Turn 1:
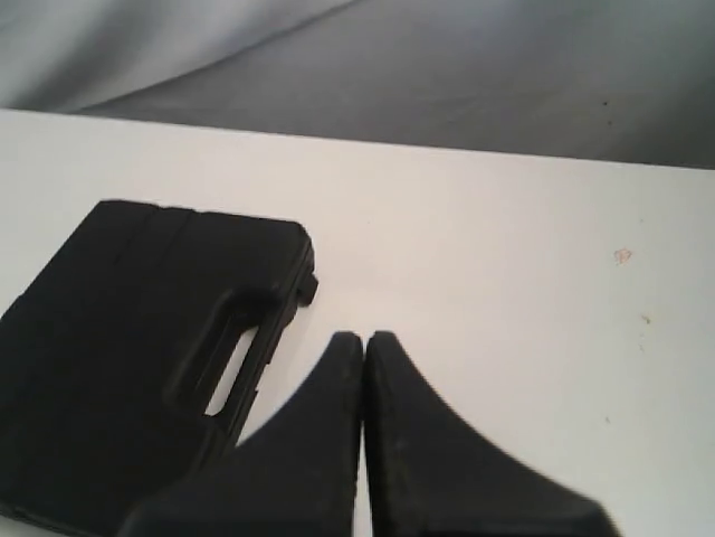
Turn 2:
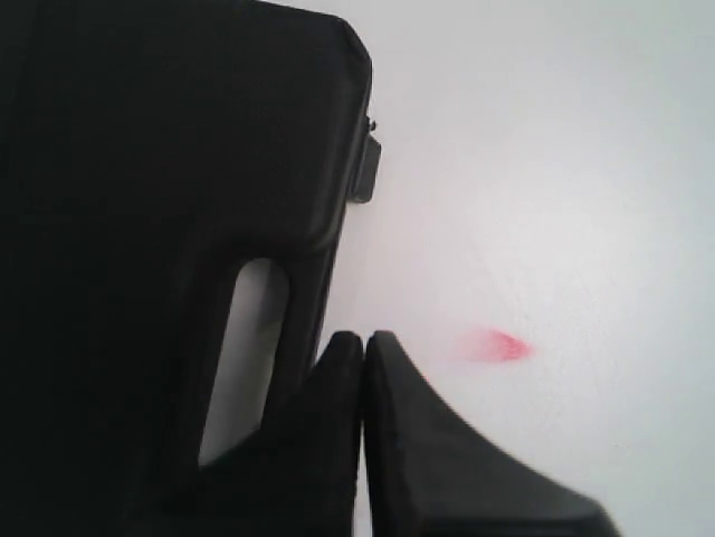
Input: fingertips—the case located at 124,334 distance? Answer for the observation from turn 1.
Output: About 36.0 cm
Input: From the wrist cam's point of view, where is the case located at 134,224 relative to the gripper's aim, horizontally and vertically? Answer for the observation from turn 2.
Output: Left: 7.6 cm; up: 1.5 cm
